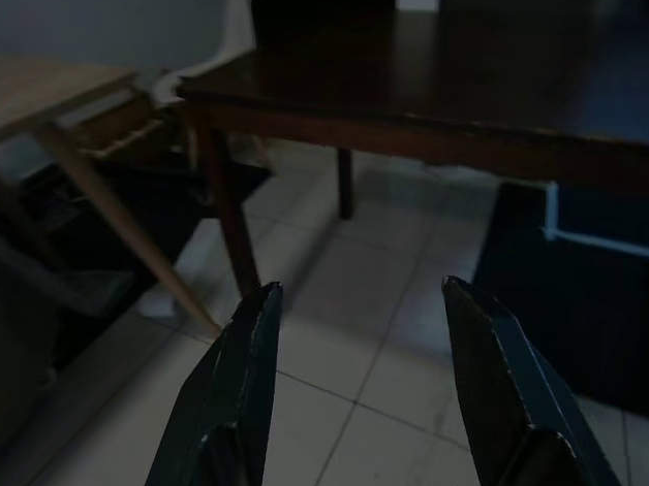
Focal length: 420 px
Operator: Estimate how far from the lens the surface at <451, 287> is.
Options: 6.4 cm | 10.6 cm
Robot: 10.6 cm
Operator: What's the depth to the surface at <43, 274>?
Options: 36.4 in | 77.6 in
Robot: 36.4 in
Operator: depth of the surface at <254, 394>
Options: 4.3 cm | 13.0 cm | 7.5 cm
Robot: 7.5 cm
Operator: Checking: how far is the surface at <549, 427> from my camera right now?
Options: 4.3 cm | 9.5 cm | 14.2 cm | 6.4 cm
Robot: 6.4 cm
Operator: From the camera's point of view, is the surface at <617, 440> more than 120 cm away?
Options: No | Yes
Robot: No
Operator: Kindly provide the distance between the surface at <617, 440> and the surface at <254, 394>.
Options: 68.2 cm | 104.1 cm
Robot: 104.1 cm
